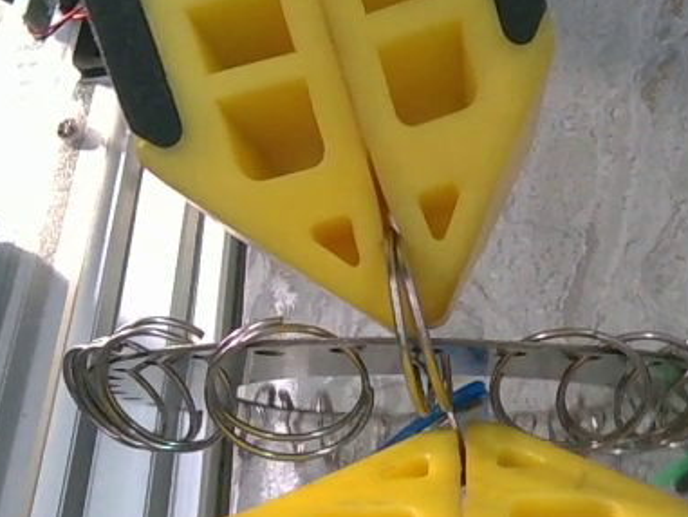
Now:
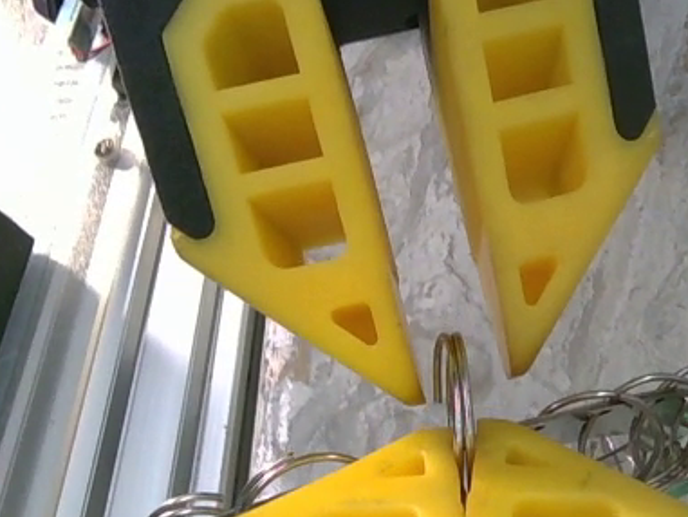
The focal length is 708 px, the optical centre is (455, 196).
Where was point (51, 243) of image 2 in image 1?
[15, 230]
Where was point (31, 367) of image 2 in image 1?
[0, 359]
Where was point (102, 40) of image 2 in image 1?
[61, 14]
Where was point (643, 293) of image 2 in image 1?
[639, 246]
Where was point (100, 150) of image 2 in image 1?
[63, 131]
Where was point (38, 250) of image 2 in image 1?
[2, 238]
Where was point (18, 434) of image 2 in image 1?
out of view
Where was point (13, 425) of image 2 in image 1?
out of view
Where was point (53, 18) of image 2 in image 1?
out of view
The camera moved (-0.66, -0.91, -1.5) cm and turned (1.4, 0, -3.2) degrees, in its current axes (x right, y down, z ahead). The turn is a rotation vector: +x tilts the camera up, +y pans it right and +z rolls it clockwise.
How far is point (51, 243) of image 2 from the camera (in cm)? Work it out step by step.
In image 1: (15, 230)
Lens distortion: small
Corrected for the turn = (15, 230) rotated by (-1.4, 0, 3.2) degrees = (13, 223)
Disparity in x = 13 - 51 = -38 px
Pixels from centre = 13 - 455 = -442 px
Depth = (focal length * move right - pixels from centre * move ahead) / disparity = (708 * (-0.66) - (-442) * (-1.5)) / (-38) = (-467.28 - 663) / (-38) = -1130.28 / (-38) = 29.7 cm
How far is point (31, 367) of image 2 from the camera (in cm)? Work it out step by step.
In image 1: (0, 359)
Lens distortion: small
Corrected for the turn = (0, 359) rotated by (-1.4, 0, 3.2) degrees = (-11, 351)
Disparity in x = -11 - 31 = -42 px
Pixels from centre = -11 - 455 = -466 px
Depth = (focal length * move right - pixels from centre * move ahead) / disparity = (708 * (-0.66) - (-466) * (-1.5)) / (-42) = (-467.28 - 699) / (-42) = -1166.28 / (-42) = 27.8 cm
